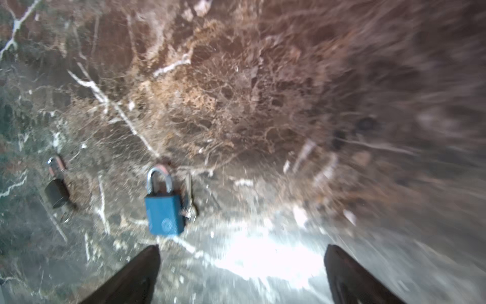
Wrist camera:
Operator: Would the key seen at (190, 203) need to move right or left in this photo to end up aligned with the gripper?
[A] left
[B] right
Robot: B
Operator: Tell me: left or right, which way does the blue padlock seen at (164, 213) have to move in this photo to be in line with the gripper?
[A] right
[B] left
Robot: A
